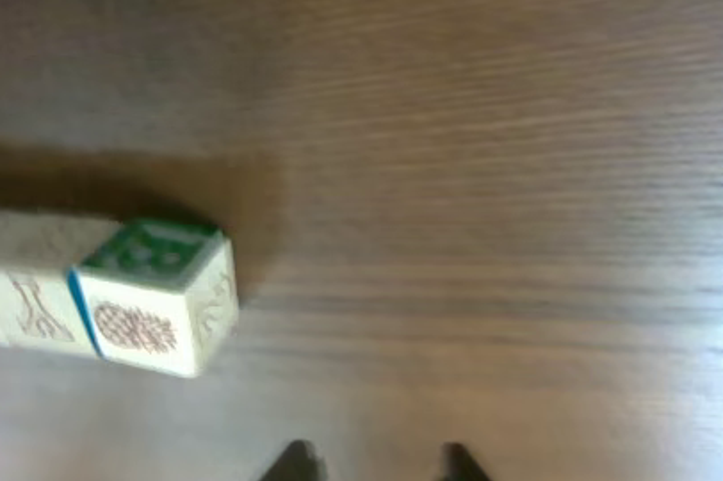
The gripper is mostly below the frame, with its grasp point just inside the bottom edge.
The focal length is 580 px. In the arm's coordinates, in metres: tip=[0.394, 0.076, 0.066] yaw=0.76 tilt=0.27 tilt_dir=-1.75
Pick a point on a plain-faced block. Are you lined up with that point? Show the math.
Plain-faced block: pixel (25, 262)
Where the gripper would land: (435, 240)
Gap right in the image ≈ -0.108 m
Gap up in the image ≈ -0.006 m
Image right, in the arm's axes = (cos(yaw), sin(yaw)) = (cos(0.76), sin(0.76)) = (0.725, 0.689)
Image up, in the arm's axes = (-sin(yaw), cos(yaw)) = (-0.689, 0.725)
Move = gap right × image right + gap up × image up = -0.108 × (0.725, 0.689) + (-0.006) × (-0.689, 0.725) = (-0.074, -0.079) m
New position = tip + move = (0.394, 0.076) + (-0.074, -0.079) = (0.320, -0.003) m
Length of the move = √((-0.074)² + (-0.079)²) = 0.108 m
Lined up (within 0.02 m)? 0.108 ≥ 0.02, so no
